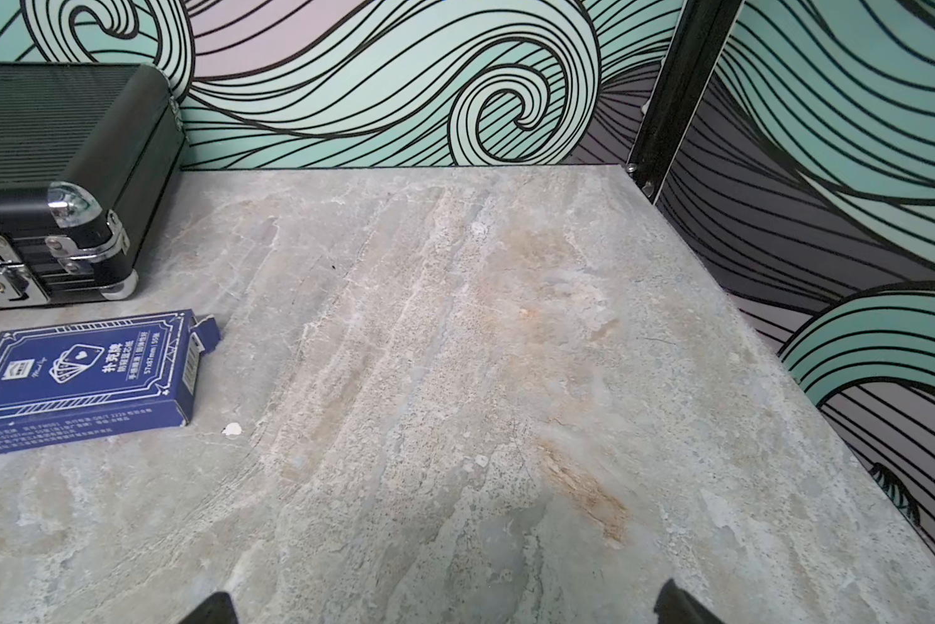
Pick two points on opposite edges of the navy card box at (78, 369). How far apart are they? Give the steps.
Physical size ≈ 6.0 cm
Edges: (73, 323), (87, 439)
Size in pixels = √((87 - 73)² + (439 - 323)²) = 117 px
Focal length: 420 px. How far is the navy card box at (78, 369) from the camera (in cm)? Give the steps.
Depth = focal length × physical size / size in pixels = 420 × 6.0 / 117 = 21.5 cm
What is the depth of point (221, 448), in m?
0.204
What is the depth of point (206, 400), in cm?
22.0
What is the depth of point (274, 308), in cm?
26.5
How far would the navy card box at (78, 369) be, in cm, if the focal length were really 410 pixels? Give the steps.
Depth = focal length × physical size / size in pixels = 410 × 6.0 / 117 = 21.0 cm
